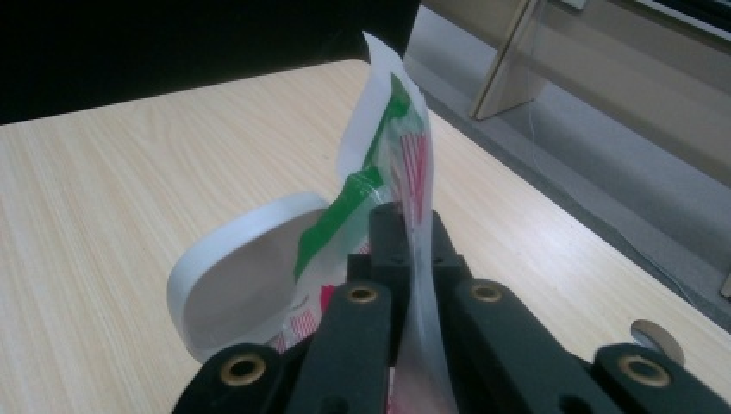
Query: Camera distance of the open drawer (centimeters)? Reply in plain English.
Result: I don't see any open drawer in this image.
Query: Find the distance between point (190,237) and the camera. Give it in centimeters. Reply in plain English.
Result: The depth is 32.6 centimetres.
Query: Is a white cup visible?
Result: yes
